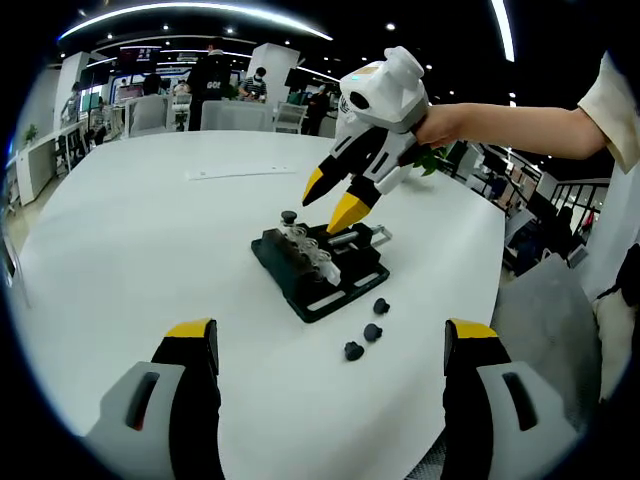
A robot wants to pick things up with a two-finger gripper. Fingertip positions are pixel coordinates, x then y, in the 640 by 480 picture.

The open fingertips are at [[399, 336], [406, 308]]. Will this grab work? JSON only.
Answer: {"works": false, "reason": "misses"}

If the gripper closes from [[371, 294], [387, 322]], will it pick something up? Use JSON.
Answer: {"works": true}

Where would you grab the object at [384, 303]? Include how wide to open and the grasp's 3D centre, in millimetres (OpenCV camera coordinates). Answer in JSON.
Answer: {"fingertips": [[360, 294], [400, 323]], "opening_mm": 62, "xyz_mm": [62, 92, 235]}

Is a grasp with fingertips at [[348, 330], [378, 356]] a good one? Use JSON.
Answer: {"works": false, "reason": "misses"}

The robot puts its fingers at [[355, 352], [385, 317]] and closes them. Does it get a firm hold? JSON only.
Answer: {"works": false, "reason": "blocked"}

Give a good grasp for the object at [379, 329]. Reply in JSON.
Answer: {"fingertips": [[356, 322], [386, 345]]}

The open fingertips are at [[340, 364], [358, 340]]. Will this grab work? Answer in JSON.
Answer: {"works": true}

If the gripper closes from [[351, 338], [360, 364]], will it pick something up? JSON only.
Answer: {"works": true}

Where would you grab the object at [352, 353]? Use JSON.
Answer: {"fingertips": [[335, 339], [368, 364]]}

